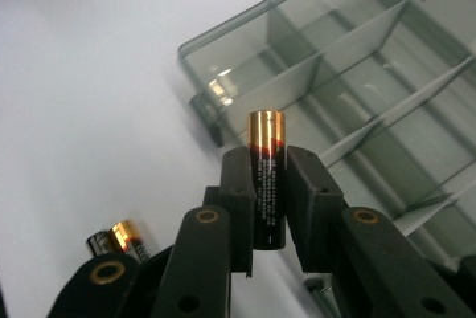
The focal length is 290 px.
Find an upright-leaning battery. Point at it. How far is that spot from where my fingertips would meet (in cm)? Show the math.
Where the fingertips would meet: at (262, 175), depth ≈ 11.2 cm
Upright-leaning battery: at (266, 121), depth ≈ 9.0 cm
Forward = object depth − fingertip depth = 9.0 − 11.2 = -2.2 cm
Right of the fingertips ≈ -0.1 cm
Down from the fingertips ≈ -1.8 cm
Total distance = √(forward² + right² + down²) = √((-2.2)² + (-0.1)² + (-1.8)²) = 2.8 cm
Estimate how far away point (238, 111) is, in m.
0.158
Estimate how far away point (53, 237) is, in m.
0.179
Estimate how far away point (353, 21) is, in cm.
21.2
